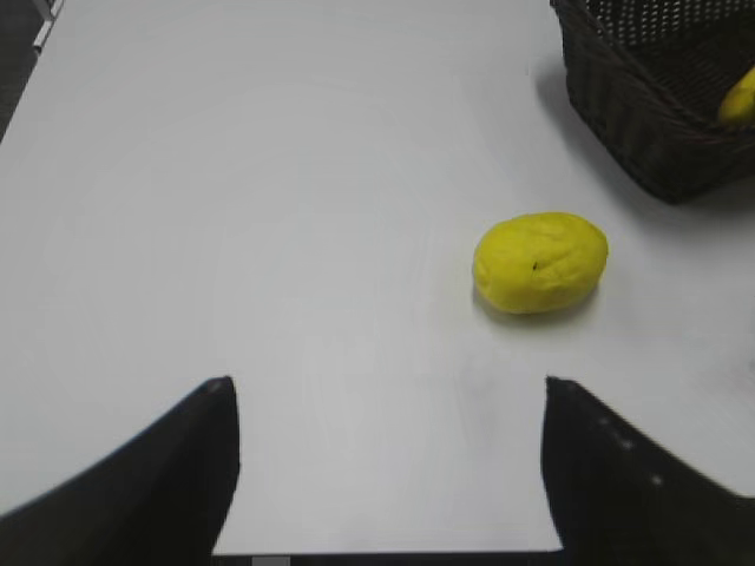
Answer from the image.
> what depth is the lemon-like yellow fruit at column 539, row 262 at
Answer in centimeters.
about 33.6 centimeters
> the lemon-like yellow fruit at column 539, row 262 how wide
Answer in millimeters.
about 79 millimeters
